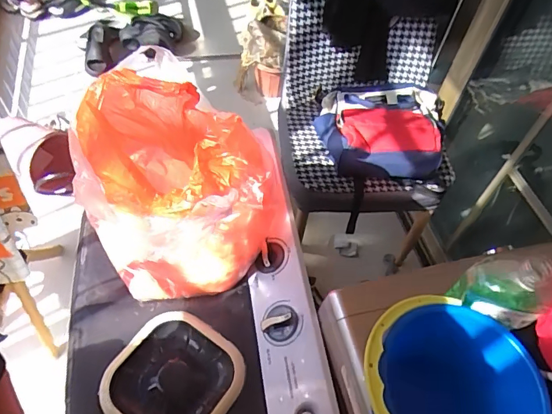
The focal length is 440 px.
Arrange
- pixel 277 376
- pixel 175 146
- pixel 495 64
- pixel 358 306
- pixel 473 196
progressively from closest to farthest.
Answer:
1. pixel 358 306
2. pixel 277 376
3. pixel 175 146
4. pixel 495 64
5. pixel 473 196

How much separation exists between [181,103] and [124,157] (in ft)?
0.399

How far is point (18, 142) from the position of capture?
60.65 inches

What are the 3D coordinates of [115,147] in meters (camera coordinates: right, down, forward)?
(-0.231, -0.086, 0.627)

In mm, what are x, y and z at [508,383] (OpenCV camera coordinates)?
(238, 180, 445)

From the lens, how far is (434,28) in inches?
45.18

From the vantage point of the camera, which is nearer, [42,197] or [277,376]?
[277,376]

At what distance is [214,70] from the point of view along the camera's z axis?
77.49 inches

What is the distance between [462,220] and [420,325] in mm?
1072

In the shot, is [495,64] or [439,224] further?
[439,224]

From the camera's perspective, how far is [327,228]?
5.109 ft

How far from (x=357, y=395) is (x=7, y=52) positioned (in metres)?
2.248

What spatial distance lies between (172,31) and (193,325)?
1.555 m

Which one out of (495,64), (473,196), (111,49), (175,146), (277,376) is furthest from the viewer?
(111,49)

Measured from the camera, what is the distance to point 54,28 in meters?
1.924

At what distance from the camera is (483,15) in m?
1.057

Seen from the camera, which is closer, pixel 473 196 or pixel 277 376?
pixel 277 376

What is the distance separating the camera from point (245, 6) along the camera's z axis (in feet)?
6.391

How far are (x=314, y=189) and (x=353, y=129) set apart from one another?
0.181 meters

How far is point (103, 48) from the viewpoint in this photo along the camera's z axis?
1836 millimetres

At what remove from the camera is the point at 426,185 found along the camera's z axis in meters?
1.120

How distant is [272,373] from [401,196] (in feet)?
2.191

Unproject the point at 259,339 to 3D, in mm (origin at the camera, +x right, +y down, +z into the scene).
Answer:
(-25, 196, 644)
